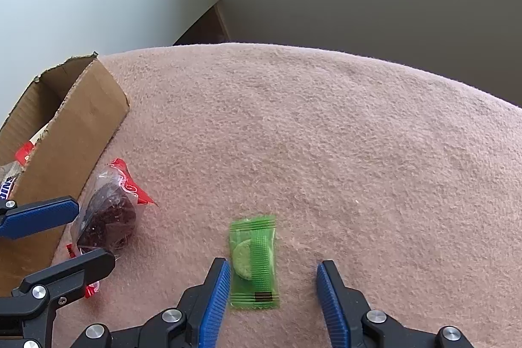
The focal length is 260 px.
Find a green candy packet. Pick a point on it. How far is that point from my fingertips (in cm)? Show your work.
Where the fingertips would meet: at (272, 272), depth: about 12.9 cm
Green candy packet: at (255, 259), depth: about 12.9 cm
Forward = object depth - fingertip depth = 12.9 - 12.9 = 0.0 cm
Right of the fingertips: about -0.9 cm
Down from the fingertips: about -0.7 cm
Distance = sqrt(forward^2 + right^2 + down^2) = sqrt(0.0^2 + (-0.9)^2 + (-0.7)^2) = 1.1 cm
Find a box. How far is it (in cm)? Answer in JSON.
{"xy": [70, 135], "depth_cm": 14.8}
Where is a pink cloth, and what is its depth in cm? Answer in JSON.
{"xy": [397, 152], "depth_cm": 14.0}
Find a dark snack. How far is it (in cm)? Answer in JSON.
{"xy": [110, 216], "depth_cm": 13.0}
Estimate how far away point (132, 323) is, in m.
0.127
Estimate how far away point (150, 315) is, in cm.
12.8
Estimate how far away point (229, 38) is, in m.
0.685
